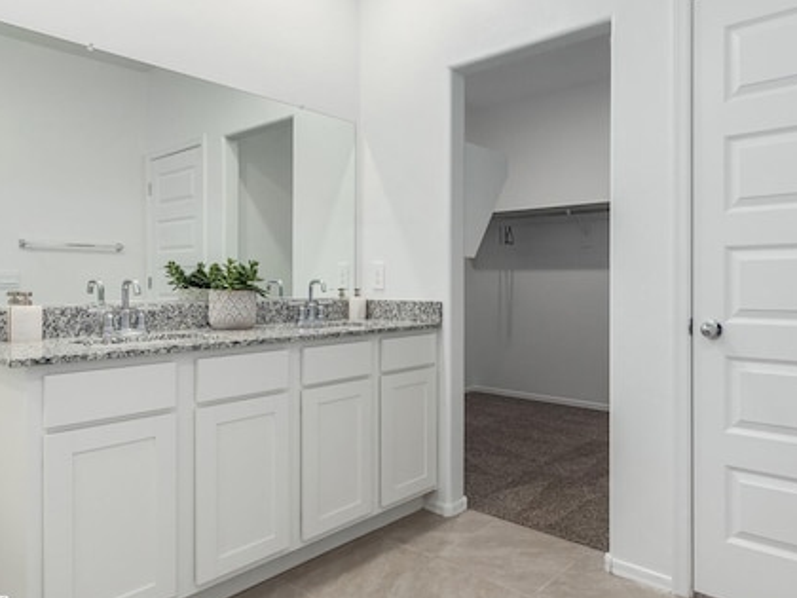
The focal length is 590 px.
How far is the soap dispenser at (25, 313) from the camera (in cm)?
185.6
